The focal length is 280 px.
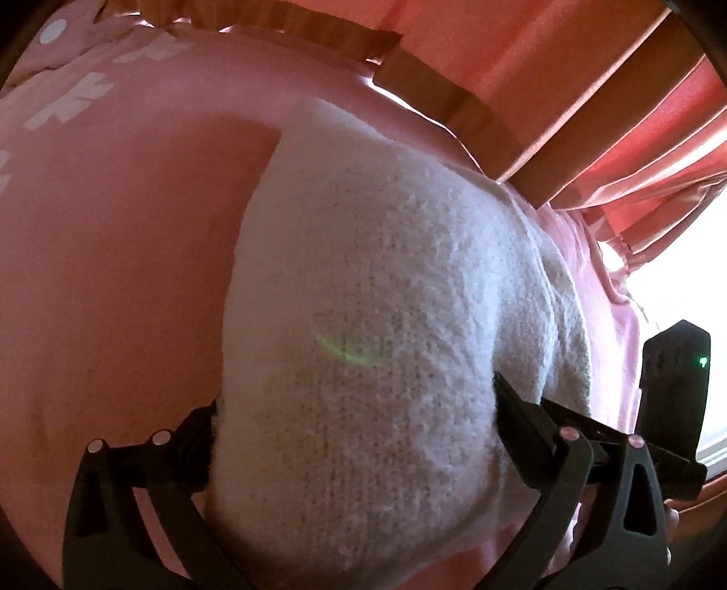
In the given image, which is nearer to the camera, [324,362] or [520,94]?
[324,362]

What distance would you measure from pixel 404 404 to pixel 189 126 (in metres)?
0.246

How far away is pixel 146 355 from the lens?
0.102m

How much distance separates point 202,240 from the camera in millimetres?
138

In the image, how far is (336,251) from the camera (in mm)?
100

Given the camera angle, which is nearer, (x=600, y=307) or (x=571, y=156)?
(x=571, y=156)

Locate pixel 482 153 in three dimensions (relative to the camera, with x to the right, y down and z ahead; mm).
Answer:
(187, -229, 372)

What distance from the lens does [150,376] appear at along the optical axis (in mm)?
99

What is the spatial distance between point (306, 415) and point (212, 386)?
67 mm

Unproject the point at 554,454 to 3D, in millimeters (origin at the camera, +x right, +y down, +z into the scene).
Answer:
(56, 46, 59)

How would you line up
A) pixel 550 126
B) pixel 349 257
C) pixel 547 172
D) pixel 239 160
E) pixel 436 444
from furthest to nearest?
1. pixel 547 172
2. pixel 550 126
3. pixel 239 160
4. pixel 349 257
5. pixel 436 444

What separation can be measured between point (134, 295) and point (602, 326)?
66.3cm

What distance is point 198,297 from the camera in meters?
0.126

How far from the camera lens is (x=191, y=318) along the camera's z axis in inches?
4.72

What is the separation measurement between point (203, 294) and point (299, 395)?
0.283 feet

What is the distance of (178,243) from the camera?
5.14 inches

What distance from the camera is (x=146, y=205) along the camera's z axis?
12.7 cm

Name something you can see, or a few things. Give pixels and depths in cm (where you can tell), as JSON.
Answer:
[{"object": "white fuzzy knitted garment", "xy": [386, 295], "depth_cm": 9.1}, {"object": "pink blanket", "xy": [114, 250]}]
